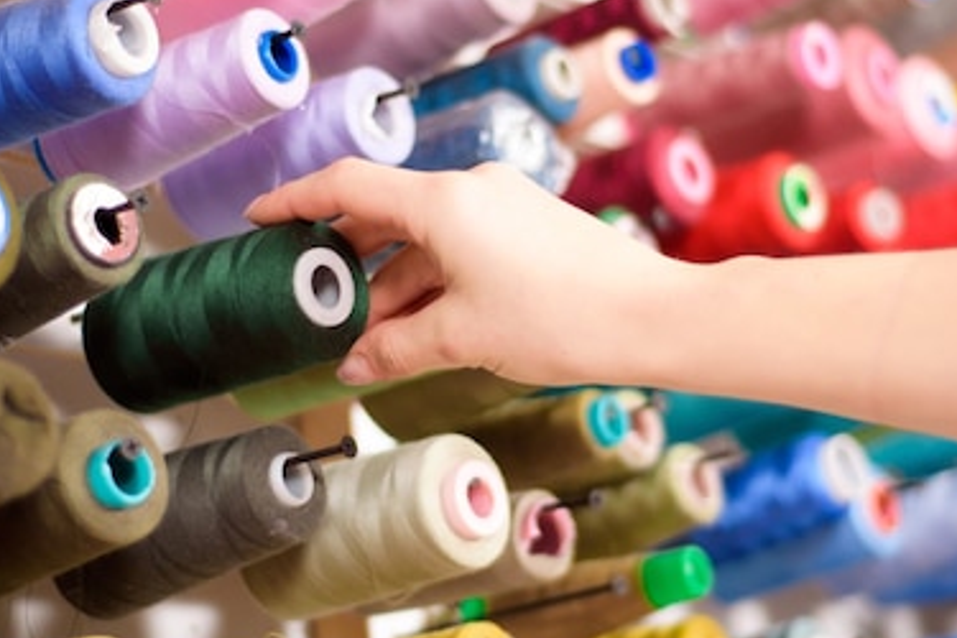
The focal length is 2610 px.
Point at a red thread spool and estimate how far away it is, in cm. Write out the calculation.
Location: (756, 213)
Edges: (667, 251), (823, 185)
Apparent span = √((823 − 667)² + (251 − 185)²) = 169 px
Actual span ≈ 6.7 cm
Distance = focal length × actual span / apparent span = 2610 × 6.7 / 169 = 103.5 cm
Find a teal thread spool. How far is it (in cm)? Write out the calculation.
Location: (225, 315)
Edges: (88, 358), (363, 271)
Apparent span = √((363 − 88)² + (358 − 271)²) = 288 px
Actual span ≈ 8.8 cm
Distance = focal length × actual span / apparent span = 2610 × 8.8 / 288 = 79.8 cm
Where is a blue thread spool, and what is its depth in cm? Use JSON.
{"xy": [19, 70], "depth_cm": 76.1}
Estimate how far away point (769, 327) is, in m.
0.77
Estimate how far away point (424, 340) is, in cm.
81.3
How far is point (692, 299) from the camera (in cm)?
77.8
